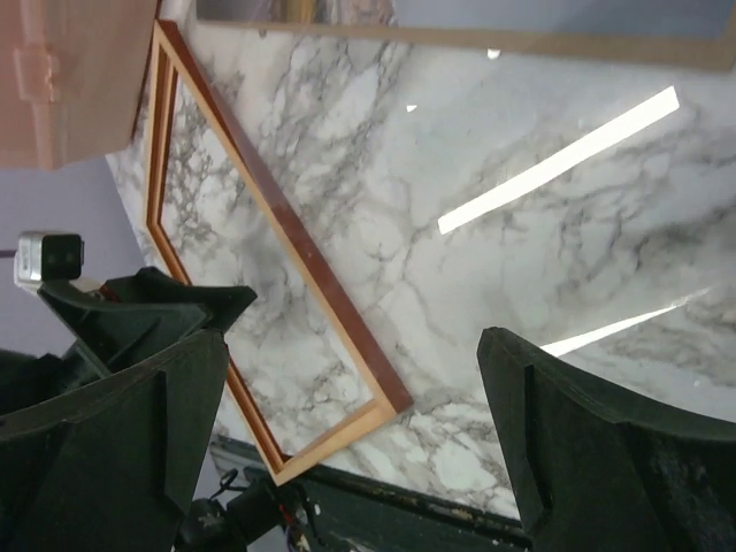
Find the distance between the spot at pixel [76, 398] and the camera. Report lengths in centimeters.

The camera is 8.8 cm from the spot at pixel [76, 398].

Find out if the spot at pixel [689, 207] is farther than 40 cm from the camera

Nope

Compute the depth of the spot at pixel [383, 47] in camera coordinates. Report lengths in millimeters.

About 259 mm.

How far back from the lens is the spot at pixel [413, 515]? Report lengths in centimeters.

It's roughly 39.3 cm from the lens.

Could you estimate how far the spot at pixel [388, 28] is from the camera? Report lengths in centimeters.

About 25.1 cm from the camera.

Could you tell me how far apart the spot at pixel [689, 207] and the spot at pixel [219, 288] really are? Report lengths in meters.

Best guess: 0.364 m.

